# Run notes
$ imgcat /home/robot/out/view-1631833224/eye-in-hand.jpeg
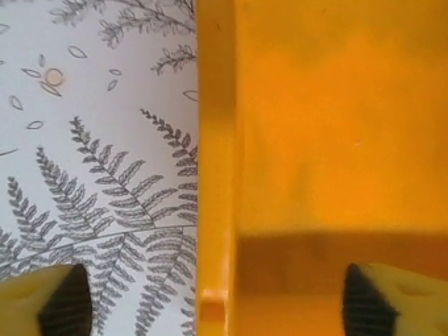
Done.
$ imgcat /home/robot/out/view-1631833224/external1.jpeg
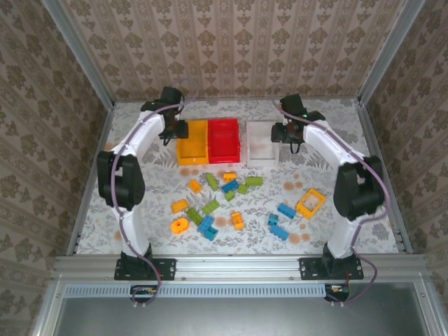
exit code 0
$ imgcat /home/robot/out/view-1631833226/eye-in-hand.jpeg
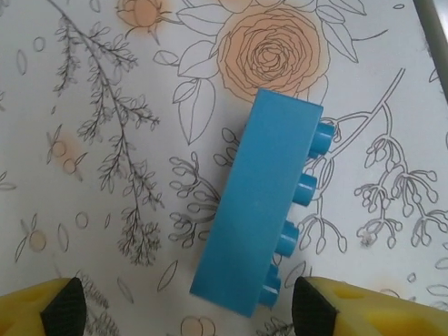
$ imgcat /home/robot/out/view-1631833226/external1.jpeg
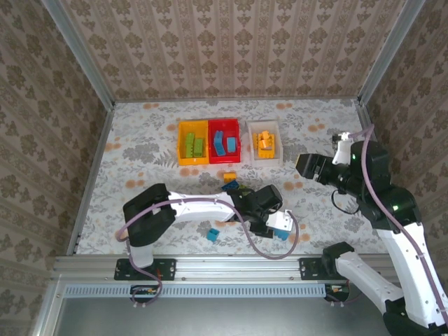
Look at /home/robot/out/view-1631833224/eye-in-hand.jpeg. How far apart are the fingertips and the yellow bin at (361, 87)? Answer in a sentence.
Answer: It's 13.4 centimeters.
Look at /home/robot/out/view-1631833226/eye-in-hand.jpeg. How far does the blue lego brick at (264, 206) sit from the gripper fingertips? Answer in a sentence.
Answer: That's about 3.2 centimeters.
